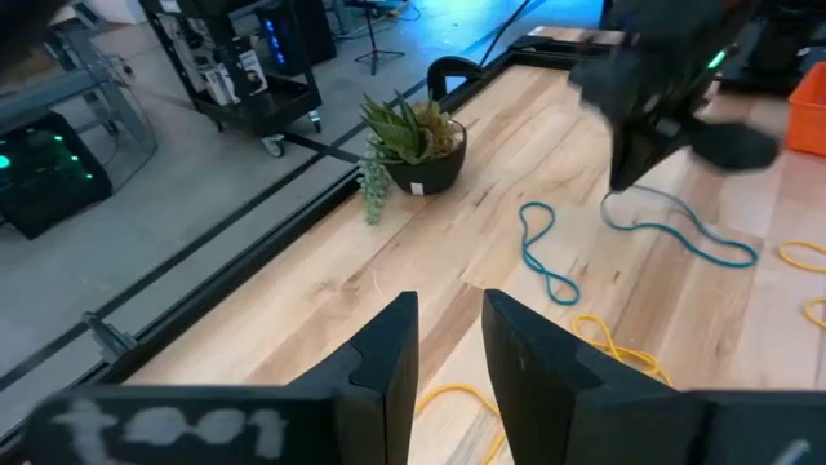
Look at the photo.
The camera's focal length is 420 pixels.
How far is the small potted plant beyond where the jaws currently end, along the gripper axis, in millimetres? about 341 mm
Give me the in-plane correction for aiming the gripper at the small potted plant. Report lengths in millimetres. 10 mm left, 1 mm up
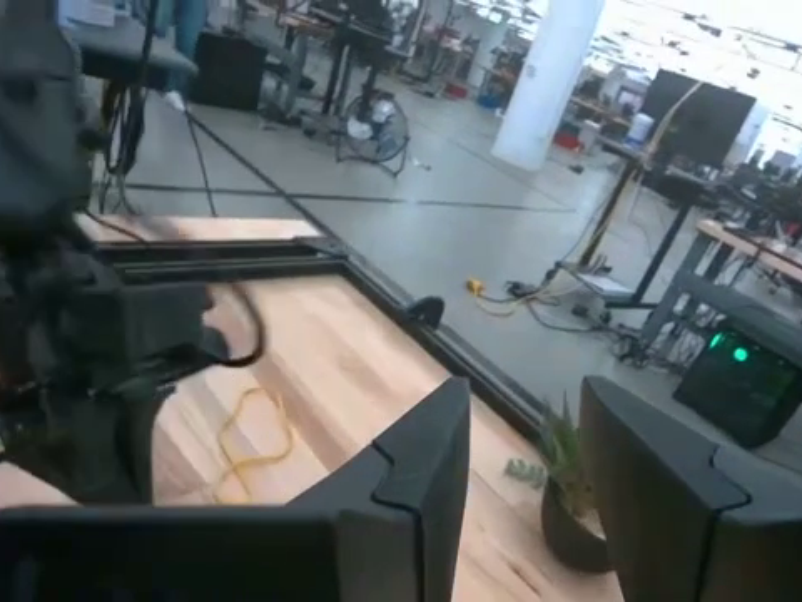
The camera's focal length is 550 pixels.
How far is the small potted plant beyond where the jaws currently end, along the gripper axis, in millimetres? about 262 mm
Give me the in-plane correction for aiming the gripper at the small potted plant. Report lengths in millimetres. 68 mm right, 277 mm down
